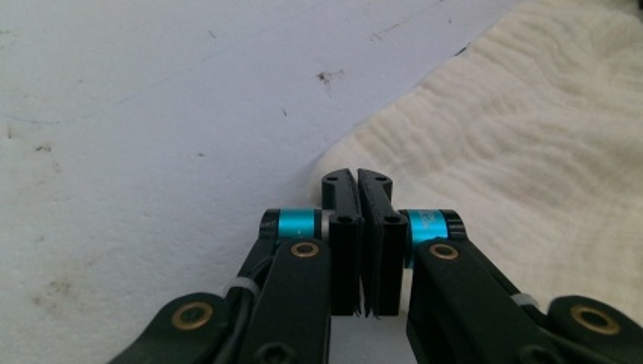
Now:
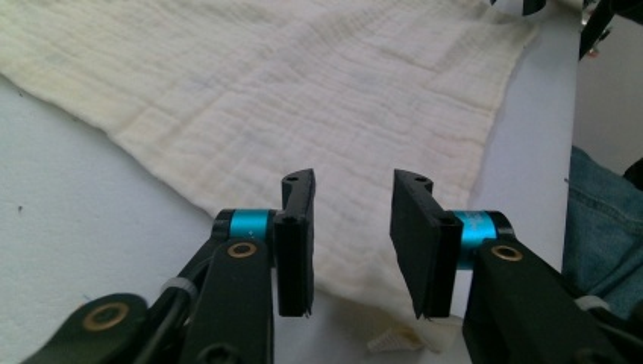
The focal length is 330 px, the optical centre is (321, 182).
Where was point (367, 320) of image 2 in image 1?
out of view
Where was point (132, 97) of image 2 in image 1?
[390, 134]
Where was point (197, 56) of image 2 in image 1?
[454, 85]
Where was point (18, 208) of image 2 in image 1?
hidden
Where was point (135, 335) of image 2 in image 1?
on the gripper
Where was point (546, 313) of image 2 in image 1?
on the gripper
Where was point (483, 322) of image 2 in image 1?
on the gripper
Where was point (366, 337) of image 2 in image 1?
out of view
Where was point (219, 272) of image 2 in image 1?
on the gripper
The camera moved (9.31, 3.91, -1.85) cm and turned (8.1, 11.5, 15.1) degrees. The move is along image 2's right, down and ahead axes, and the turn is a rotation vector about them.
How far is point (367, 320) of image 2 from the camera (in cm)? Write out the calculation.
In image 1: out of view, so can't triangulate
Depth by eye ≈ 12.1 cm
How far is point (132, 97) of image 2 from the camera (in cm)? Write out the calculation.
In image 1: (390, 134)
Lens distortion: small
With the camera's turn undone = (390, 134) rotated by (-8.1, -11.5, -15.1) degrees = (315, 174)
Disparity in x = 315 − 132 = 183 px
Pixels from centre = 315 − 321 = -6 px
Depth = (focal length × move right − pixels from centre × move ahead) / disparity = (330 × 9.31 − (-6) × (-1.85)) / 183 = (3072.3 − 11.1) / 183 = 3061.2 / 183 = 16.7 cm
